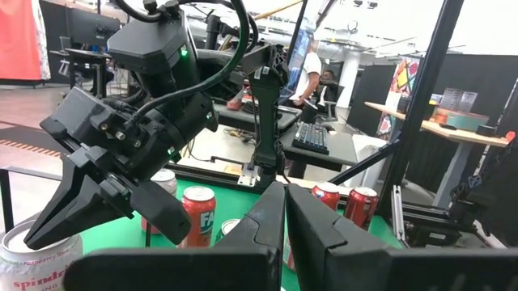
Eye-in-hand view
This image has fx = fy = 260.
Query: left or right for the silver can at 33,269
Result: left
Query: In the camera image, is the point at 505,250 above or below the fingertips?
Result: below
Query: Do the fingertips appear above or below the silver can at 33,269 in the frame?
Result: above
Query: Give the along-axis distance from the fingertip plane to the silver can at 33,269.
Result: ~0.090 metres
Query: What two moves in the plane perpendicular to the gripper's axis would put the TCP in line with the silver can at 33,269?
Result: left 0.220 metres, then down 0.132 metres
